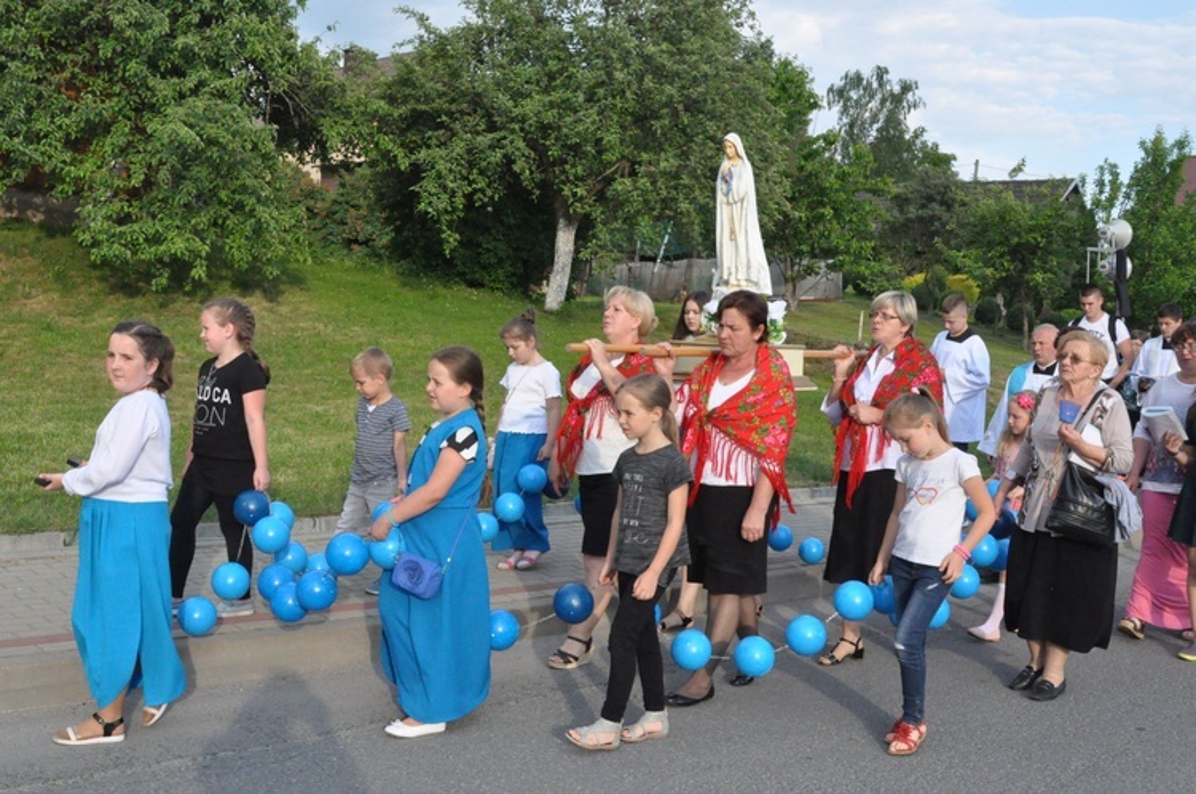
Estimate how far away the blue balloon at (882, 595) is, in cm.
597.3
